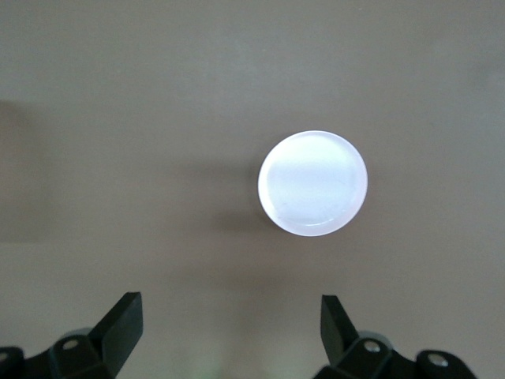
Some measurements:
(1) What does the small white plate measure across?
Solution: Just about 186 mm.
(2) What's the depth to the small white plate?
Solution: Close to 535 mm.
